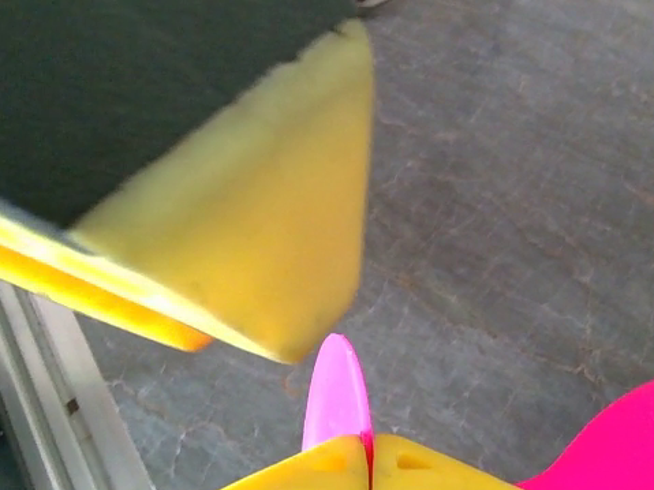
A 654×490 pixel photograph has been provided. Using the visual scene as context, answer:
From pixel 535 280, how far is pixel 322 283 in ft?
1.035

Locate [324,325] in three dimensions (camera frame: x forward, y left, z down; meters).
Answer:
(0.074, 0.000, 0.011)

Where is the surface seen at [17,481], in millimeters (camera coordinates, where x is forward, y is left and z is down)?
(282, 158, 121)

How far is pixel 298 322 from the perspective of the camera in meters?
0.068

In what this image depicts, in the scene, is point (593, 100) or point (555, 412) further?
point (593, 100)

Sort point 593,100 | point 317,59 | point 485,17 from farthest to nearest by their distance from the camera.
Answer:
point 485,17
point 593,100
point 317,59

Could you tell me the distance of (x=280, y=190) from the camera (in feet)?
0.179

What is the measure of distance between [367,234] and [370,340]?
8.2 centimetres

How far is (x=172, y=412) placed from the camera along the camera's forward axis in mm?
305

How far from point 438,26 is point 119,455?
452mm

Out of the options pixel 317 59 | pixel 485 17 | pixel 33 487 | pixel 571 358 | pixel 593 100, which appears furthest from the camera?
pixel 485 17

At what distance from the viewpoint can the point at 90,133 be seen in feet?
0.143

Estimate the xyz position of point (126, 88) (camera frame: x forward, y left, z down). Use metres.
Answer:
(0.045, 0.016, -0.013)

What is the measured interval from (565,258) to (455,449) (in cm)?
15.8

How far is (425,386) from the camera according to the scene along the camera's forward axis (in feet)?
1.014

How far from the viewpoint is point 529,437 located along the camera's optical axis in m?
0.290

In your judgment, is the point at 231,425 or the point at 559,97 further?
the point at 559,97

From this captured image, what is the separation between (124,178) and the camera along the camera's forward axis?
44 mm

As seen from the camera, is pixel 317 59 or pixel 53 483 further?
pixel 53 483

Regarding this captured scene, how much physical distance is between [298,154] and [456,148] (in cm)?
38.8

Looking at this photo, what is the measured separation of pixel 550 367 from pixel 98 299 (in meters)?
0.277

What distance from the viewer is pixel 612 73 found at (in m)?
0.476

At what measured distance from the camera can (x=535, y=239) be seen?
368mm
